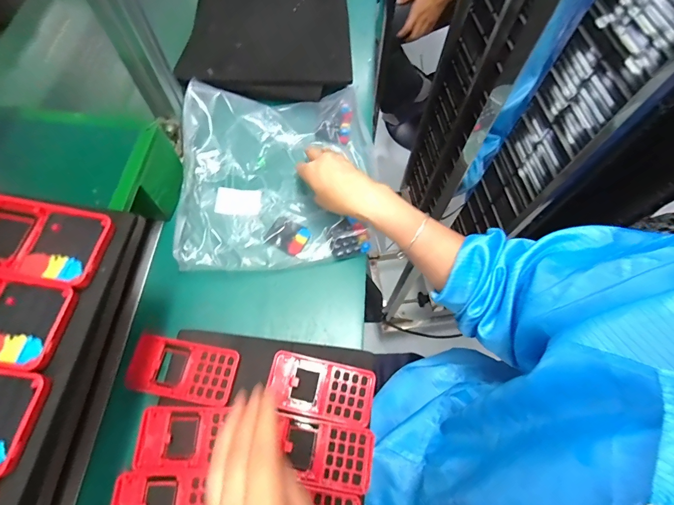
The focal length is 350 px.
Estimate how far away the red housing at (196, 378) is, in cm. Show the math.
Opposite edges: (130, 360), (233, 382)
True size ≈ 12.5 cm
Size in the image = √((233 − 130)² + (382 − 360)²) = 105 px
Distance = focal length × true size / size in the image = 350 × 12.5 / 105 = 41.7 cm
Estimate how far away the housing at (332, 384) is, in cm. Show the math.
Opposite edges: (267, 379), (372, 404)
True size ≈ 12.5 cm
Size in the image = √((372 − 267)² + (404 − 379)²) = 108 px
Distance = focal length × true size / size in the image = 350 × 12.5 / 108 = 40.5 cm
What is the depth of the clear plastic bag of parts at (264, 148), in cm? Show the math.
Opposite edges: (183, 174), (374, 174)
True size ≈ 28.3 cm
Size in the image = 374 − 183 = 191 px
Distance = focal length × true size / size in the image = 350 × 28.3 / 191 = 51.9 cm
